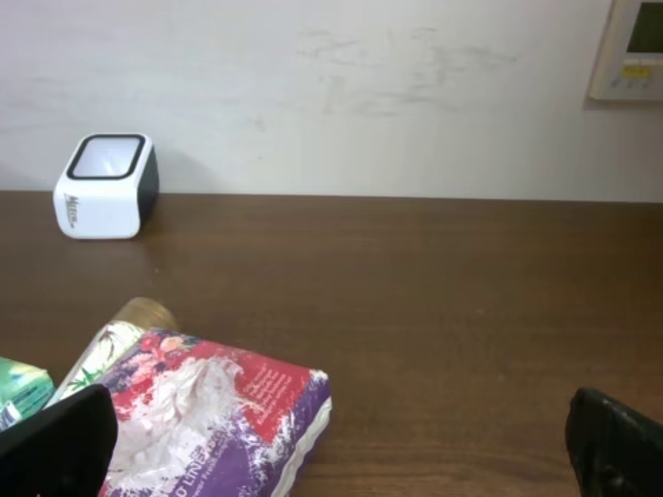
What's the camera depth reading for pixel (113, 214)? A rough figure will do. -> 494 millimetres
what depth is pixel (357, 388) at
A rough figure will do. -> 326 millimetres
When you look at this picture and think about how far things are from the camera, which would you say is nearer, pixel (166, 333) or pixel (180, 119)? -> Pixel (166, 333)
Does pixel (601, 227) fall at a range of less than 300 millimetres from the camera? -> No
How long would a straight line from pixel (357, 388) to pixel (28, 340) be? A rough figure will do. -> 270 millimetres
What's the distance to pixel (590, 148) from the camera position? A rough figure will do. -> 604 millimetres
